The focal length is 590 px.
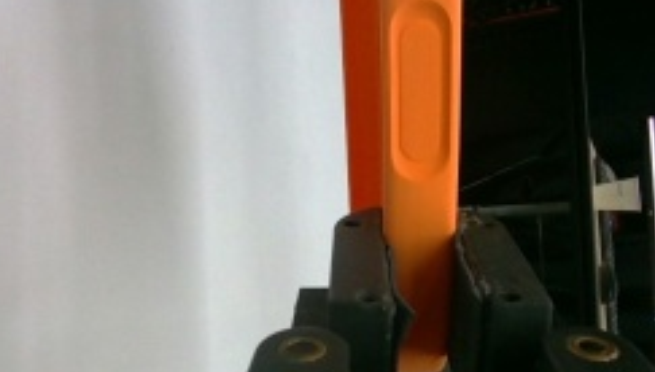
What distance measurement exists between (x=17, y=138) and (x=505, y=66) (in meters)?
1.89

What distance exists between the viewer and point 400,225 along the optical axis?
0.311 ft

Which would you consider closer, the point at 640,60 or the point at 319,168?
the point at 319,168

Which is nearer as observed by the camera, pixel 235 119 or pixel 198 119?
pixel 198 119

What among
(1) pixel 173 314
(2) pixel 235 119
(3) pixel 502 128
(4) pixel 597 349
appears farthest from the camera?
(3) pixel 502 128

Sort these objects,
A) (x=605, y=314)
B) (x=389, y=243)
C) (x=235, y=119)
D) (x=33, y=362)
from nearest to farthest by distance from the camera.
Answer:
(x=389, y=243) → (x=33, y=362) → (x=235, y=119) → (x=605, y=314)

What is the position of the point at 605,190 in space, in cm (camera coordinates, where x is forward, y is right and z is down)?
(123.2, 60.3, 0.9)

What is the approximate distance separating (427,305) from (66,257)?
5.24 inches

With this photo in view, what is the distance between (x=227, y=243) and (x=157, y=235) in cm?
4.1

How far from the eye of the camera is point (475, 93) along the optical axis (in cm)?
193.0

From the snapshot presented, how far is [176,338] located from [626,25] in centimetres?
192.4

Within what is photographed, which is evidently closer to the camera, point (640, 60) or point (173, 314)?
point (173, 314)

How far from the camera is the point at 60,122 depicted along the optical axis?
0.19 metres

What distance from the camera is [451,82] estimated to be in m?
0.09

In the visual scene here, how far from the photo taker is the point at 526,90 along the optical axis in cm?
185.0

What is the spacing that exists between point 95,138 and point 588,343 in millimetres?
175

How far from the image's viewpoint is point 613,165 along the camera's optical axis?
5.335 feet

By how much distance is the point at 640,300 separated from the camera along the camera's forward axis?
5.564 feet

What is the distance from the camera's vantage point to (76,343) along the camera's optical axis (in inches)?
7.32

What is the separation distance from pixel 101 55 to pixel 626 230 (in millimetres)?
1728

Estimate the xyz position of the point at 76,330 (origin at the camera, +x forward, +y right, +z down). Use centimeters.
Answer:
(18.7, -7.9, 4.6)

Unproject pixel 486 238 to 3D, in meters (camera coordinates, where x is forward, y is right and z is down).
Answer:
(0.096, 0.027, 0.009)

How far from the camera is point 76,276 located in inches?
7.44
